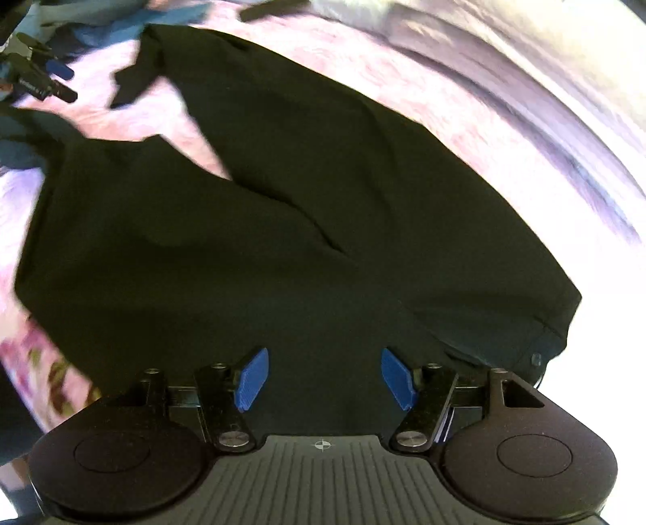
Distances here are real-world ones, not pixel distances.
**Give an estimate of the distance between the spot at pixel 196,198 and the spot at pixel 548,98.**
Looks like 57.9 cm.

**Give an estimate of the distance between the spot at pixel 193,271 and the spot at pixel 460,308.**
Looks like 25.2 cm.

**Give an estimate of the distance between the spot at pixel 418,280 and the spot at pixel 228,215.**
Looks like 18.9 cm.

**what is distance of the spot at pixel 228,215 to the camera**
I'd estimate 27.1 cm.

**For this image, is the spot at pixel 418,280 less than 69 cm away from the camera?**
Yes.

